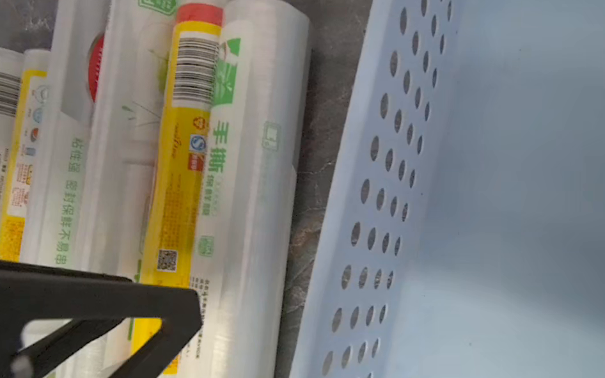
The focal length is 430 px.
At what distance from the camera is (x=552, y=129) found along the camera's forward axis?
0.187 metres

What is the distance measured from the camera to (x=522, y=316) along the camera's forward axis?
0.580 feet

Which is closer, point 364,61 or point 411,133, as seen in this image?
point 364,61

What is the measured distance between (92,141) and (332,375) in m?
0.189

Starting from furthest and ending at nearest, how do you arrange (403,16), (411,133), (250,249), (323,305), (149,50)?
(149,50)
(250,249)
(411,133)
(403,16)
(323,305)

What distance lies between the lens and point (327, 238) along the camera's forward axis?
144mm

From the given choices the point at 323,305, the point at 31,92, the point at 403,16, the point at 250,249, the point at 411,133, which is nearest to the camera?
the point at 323,305

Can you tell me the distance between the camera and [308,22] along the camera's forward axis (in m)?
0.263

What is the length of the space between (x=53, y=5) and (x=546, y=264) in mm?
407

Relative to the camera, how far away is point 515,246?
0.605 feet

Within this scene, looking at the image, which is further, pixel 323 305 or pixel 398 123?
pixel 398 123

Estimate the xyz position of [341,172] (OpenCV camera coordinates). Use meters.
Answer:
(0.014, -0.004, 0.147)

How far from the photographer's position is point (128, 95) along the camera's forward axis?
0.835 ft

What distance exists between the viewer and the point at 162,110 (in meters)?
0.255

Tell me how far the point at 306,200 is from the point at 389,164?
3.06 inches

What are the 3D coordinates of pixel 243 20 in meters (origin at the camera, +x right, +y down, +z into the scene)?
(-0.028, -0.078, 0.232)

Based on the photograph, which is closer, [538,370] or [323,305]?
[323,305]

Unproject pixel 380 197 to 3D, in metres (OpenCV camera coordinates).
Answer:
(0.032, 0.004, 0.169)

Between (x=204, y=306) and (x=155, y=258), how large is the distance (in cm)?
4.2

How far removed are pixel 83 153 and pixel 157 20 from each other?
0.086 m

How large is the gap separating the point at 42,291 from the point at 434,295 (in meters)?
0.156

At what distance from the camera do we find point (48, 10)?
0.389m

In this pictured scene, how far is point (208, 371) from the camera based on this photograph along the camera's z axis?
0.667 ft
